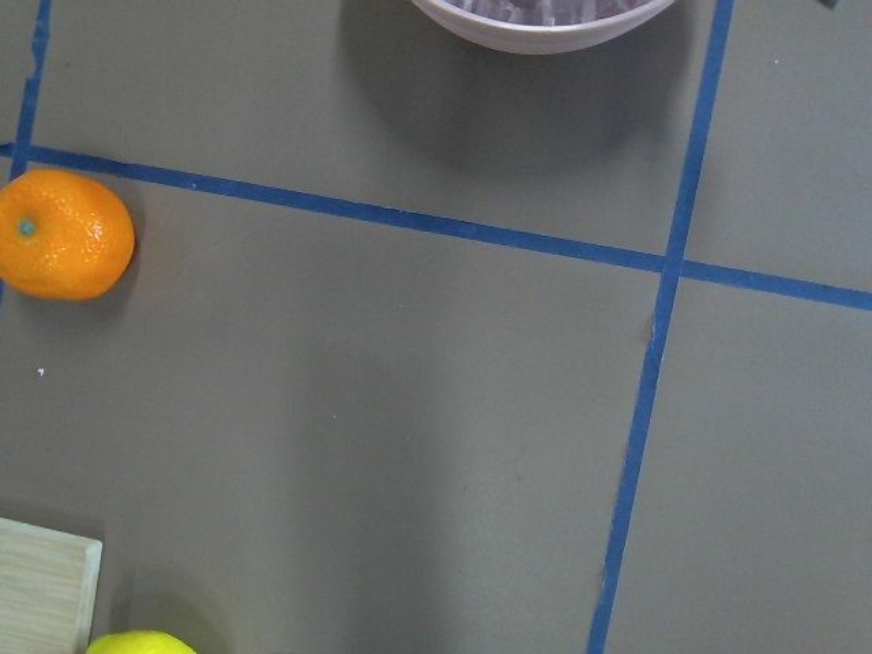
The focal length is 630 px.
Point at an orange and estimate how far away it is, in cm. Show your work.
Position in the image: (68, 239)
Opposite edges: (67, 172), (67, 299)
Size in the image = 299 - 172 = 127 px
Actual size: about 7.1 cm
Depth = focal length * actual size / size in the image = 630 * 7.1 / 127 = 35.2 cm
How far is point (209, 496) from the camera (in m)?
0.385
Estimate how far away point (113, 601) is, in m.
0.390
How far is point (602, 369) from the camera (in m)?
0.369
